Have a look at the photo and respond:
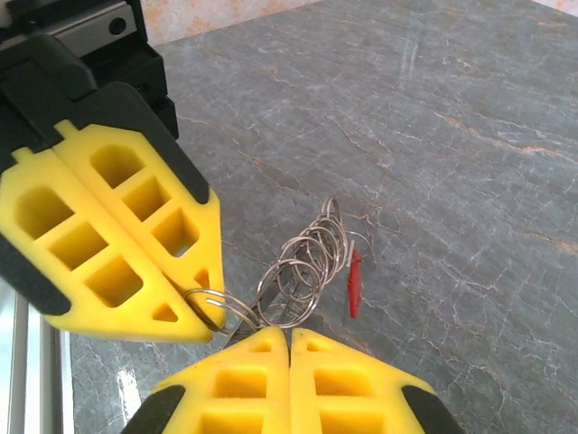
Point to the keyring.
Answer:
(302, 263)

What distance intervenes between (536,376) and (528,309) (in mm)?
44

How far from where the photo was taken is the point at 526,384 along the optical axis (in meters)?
0.208

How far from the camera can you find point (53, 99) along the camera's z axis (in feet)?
0.294

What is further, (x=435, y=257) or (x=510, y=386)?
(x=435, y=257)

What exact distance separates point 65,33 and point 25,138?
0.040 meters

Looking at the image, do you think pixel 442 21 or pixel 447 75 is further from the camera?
pixel 442 21

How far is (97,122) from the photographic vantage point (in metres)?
0.092

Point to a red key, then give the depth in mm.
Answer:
(355, 282), 255 mm

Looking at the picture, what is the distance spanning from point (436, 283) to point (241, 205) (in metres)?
0.172

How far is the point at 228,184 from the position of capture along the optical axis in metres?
0.334

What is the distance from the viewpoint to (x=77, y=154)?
8.9 centimetres

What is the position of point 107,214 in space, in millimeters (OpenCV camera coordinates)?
(-47, 0, 88)

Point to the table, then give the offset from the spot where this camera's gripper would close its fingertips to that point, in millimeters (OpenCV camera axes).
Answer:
[452,136], offset (161, -114, 262)

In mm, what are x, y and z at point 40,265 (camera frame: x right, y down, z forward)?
(-59, 12, 81)

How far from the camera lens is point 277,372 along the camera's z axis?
6.9 cm

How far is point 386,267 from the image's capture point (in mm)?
265

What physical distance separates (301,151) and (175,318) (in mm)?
280

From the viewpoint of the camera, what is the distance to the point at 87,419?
214 millimetres

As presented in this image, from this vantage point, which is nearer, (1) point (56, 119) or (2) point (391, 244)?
(1) point (56, 119)
